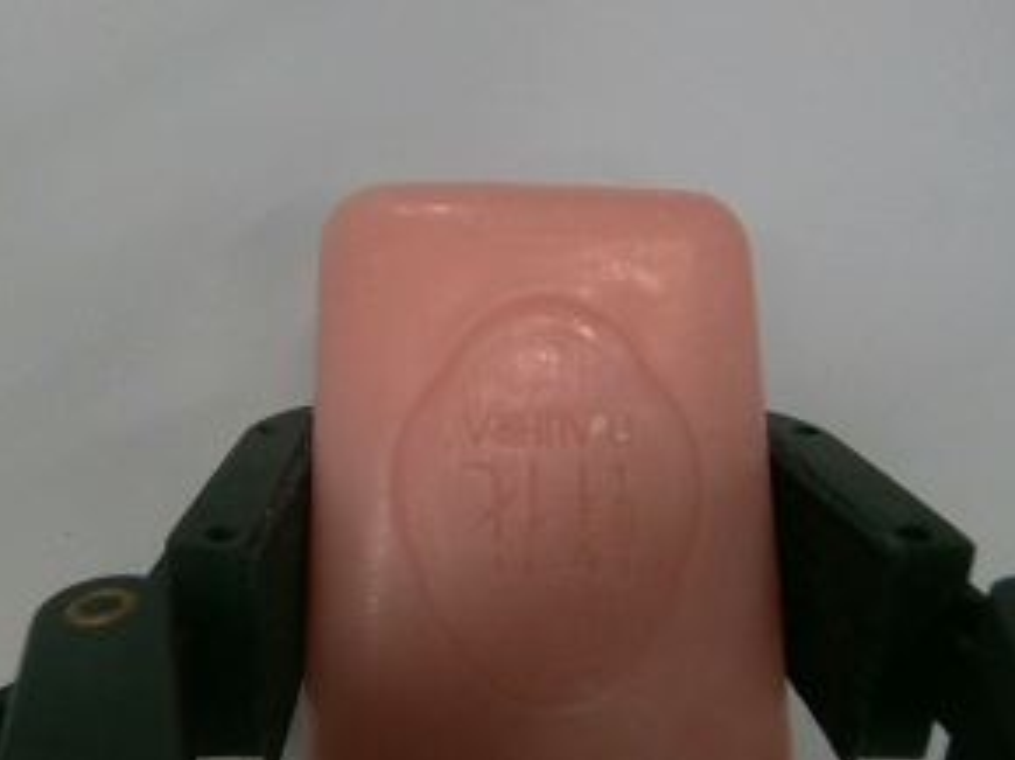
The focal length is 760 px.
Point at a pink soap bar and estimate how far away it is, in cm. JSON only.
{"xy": [544, 674], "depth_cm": 7.6}
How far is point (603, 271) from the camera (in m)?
0.082
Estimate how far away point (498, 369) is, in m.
0.079
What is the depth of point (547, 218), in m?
0.084
